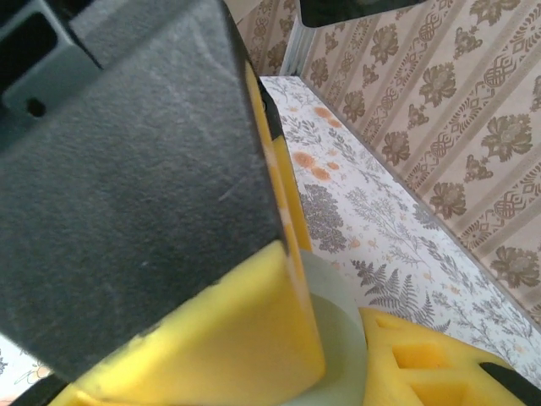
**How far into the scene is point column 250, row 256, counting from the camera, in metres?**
0.052

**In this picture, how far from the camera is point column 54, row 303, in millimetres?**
53

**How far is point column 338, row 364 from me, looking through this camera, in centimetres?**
6.6

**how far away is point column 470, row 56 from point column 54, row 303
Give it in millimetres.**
609

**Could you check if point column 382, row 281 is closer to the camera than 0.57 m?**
yes

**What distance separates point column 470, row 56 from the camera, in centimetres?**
49.9

